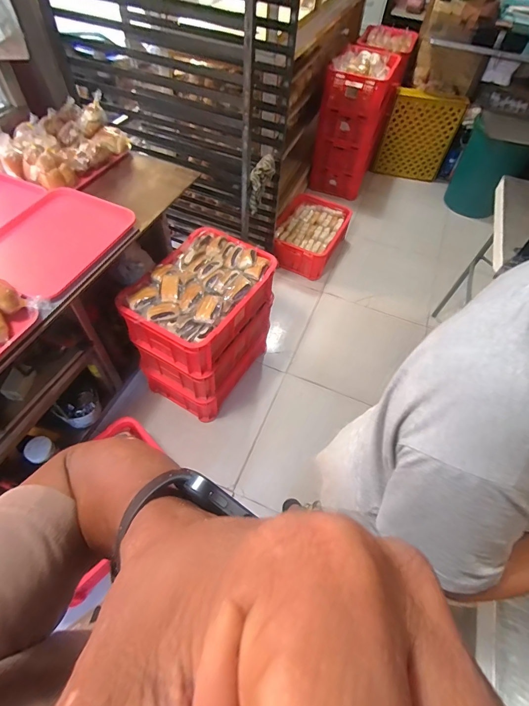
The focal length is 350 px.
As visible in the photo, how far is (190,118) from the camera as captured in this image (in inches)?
64.14

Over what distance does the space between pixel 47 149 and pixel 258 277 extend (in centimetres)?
76.0

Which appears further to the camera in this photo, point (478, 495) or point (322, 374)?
point (322, 374)

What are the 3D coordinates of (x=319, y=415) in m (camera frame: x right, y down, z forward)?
(0.241, 0.274, 1.561)

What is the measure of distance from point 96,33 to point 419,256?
2232mm

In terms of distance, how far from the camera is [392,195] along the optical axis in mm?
2532

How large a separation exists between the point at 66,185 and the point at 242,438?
110.9cm

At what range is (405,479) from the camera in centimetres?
38.5

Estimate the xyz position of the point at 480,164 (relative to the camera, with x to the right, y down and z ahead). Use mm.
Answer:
(1350, -1177, 2213)

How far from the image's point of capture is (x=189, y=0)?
5.179 ft

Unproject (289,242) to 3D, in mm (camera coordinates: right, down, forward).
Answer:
(142, -618, 1978)

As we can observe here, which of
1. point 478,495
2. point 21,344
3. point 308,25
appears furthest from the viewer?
point 308,25

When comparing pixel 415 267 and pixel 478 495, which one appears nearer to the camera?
pixel 478 495

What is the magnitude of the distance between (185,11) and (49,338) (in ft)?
5.340

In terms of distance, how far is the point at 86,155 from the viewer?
1.171 meters

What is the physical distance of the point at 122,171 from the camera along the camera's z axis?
1.277 metres

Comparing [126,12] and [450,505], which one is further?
[126,12]

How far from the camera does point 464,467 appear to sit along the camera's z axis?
0.321m

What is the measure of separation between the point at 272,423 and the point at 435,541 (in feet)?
3.809

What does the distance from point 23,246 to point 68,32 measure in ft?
5.190

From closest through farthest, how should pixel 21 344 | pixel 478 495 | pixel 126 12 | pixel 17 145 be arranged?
pixel 478 495 → pixel 21 344 → pixel 17 145 → pixel 126 12

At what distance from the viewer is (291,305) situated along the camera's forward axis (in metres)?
1.919

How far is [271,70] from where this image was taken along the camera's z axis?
54.93 inches
